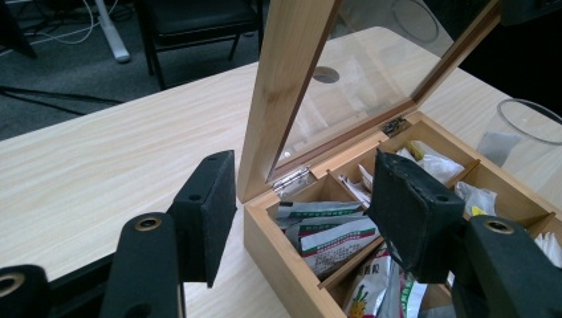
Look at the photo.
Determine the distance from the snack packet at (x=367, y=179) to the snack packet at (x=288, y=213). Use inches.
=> Approximately 3.9 in.
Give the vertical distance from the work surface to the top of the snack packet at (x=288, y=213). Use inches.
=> It reaches 3.4 in.
